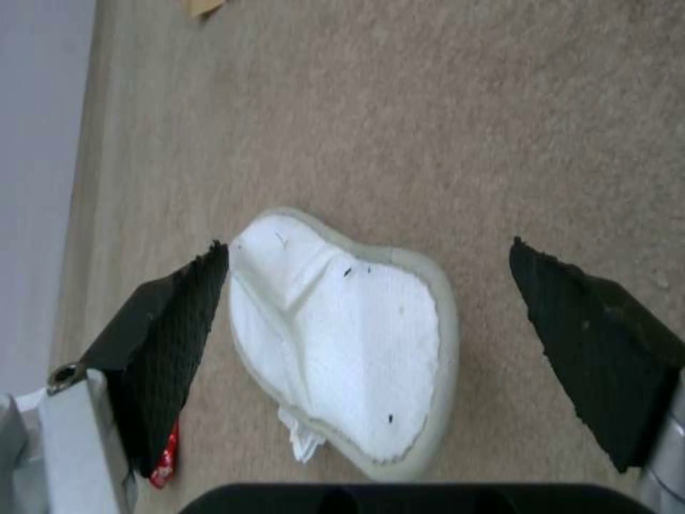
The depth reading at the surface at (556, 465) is 163 millimetres.
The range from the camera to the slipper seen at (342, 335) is 191 millimetres.
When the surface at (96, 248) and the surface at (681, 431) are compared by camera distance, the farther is the surface at (96, 248).
